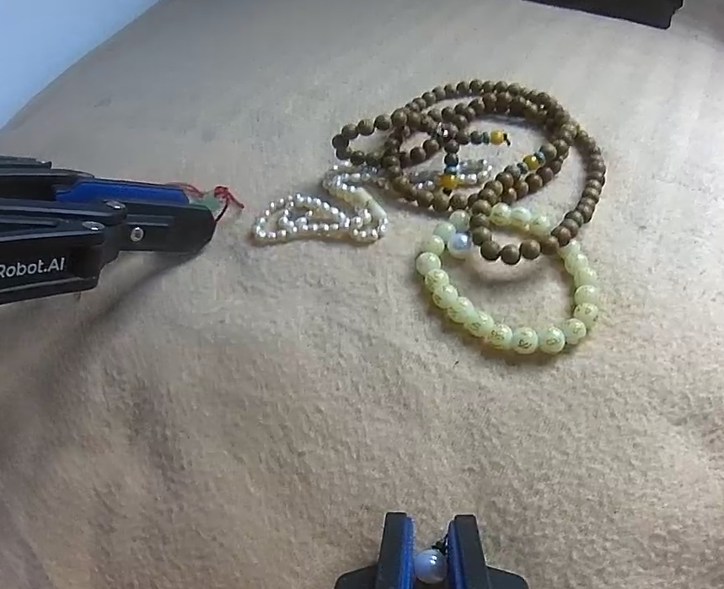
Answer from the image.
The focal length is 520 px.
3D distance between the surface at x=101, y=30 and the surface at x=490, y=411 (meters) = 0.577
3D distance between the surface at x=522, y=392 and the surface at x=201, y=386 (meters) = 0.102
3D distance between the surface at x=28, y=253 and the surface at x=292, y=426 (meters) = 0.090
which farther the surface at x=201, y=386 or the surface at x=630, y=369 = surface at x=201, y=386
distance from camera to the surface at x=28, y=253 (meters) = 0.113
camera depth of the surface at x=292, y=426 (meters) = 0.148
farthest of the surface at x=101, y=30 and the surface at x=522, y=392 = surface at x=101, y=30
